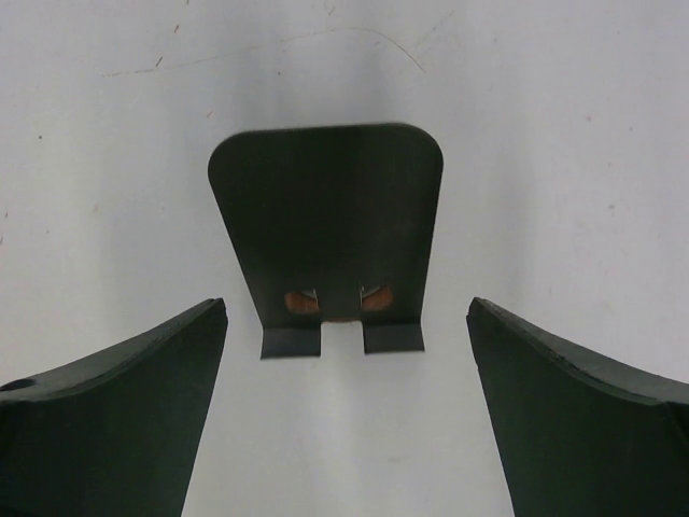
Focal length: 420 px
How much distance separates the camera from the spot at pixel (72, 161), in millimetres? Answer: It's 222mm away.
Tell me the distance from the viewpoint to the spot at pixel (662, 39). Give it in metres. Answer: The camera is 0.223m from the spot at pixel (662, 39).
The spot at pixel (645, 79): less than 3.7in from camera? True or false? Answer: False.
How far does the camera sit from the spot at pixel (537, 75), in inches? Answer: About 8.8in from the camera.
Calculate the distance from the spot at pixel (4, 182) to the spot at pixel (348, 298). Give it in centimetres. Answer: About 20.1cm apart.
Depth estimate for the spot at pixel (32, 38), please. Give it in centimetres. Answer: Its depth is about 21.7cm.
